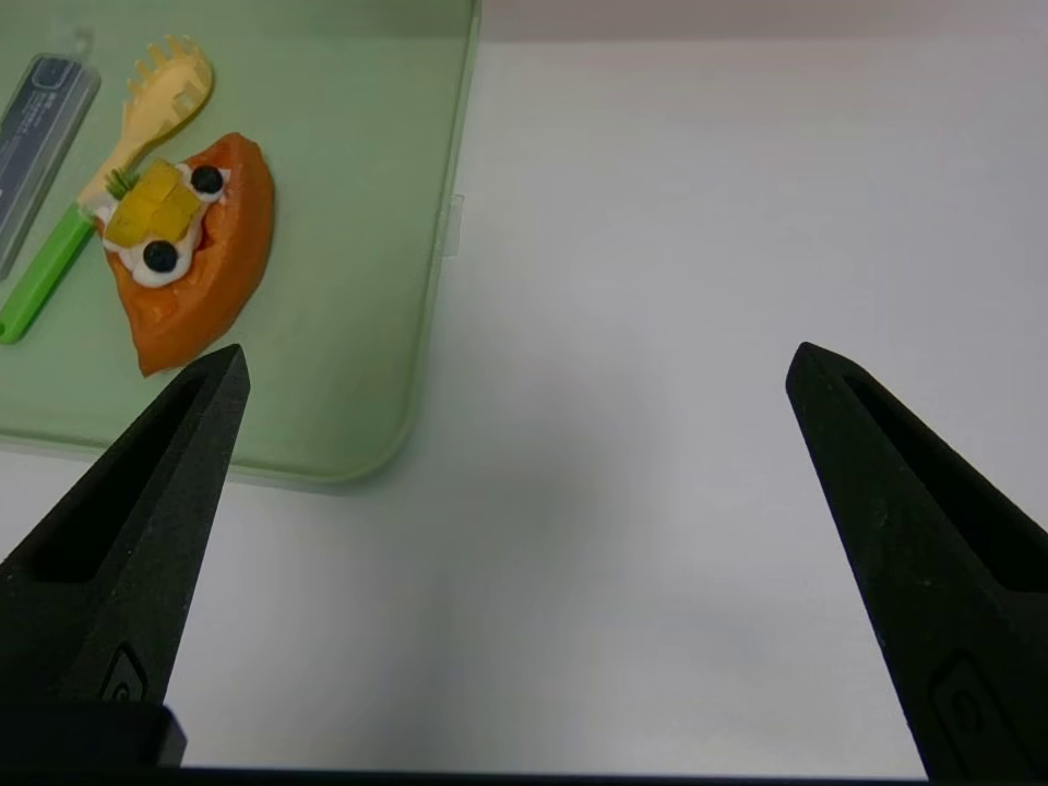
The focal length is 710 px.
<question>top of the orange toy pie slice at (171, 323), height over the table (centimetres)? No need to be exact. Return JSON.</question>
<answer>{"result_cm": 4}</answer>
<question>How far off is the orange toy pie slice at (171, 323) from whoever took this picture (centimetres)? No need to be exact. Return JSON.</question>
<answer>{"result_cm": 29}</answer>
